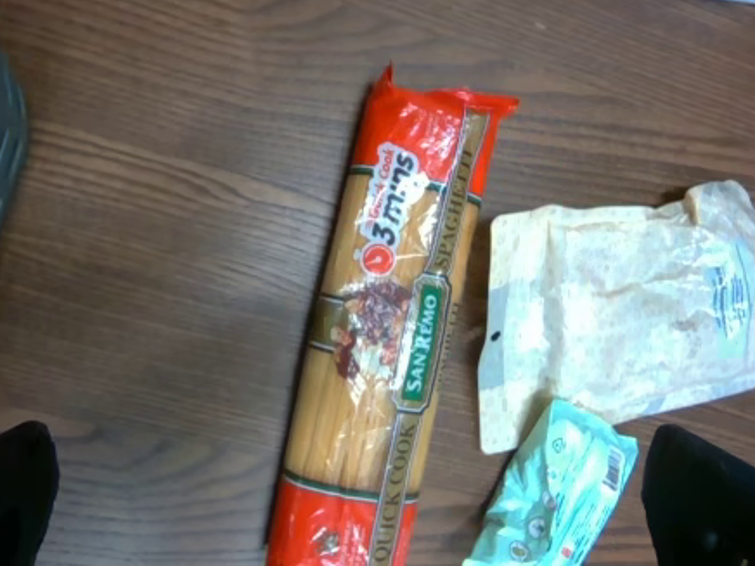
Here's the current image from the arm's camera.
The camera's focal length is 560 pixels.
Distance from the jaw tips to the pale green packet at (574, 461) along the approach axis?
Roughly 0.183 metres.
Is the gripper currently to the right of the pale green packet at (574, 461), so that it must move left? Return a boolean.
False
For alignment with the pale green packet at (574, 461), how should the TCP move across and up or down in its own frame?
0.142 metres to the right; 0.192 metres down.
